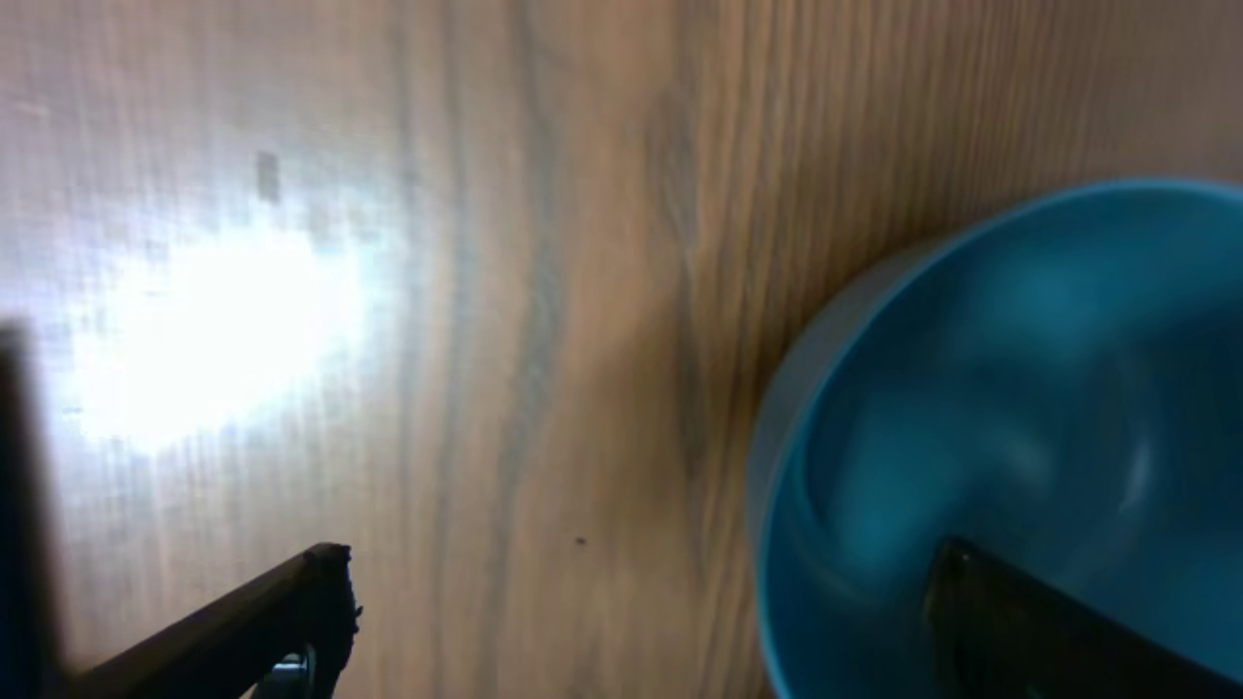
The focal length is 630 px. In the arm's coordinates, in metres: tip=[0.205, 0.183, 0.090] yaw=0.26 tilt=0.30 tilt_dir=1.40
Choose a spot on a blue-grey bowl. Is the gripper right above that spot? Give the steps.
Blue-grey bowl: at (1003, 408)
Where the gripper would land: (579, 400)
Offset right in the picture ≈ 0.140 m
Offset up in the picture ≈ -0.005 m
Picture right, in the arm's axes = (cos(yaw), sin(yaw)) = (cos(0.26), sin(0.26)) = (0.966, 0.257)
Picture up, in the arm's axes = (-sin(yaw), cos(yaw)) = (-0.257, 0.966)
Move = offset right · picture right + offset up · picture up = 0.140 · (0.966, 0.257) + (-0.005) · (-0.257, 0.966) = (0.137, 0.031) m
New position = tip + move = (0.205, 0.183) + (0.137, 0.031) = (0.342, 0.214) m
Distance to move = √(0.137² + 0.031²) = 0.140 m
Lined up (within 0.02 m)? 0.140 ≥ 0.02, so no
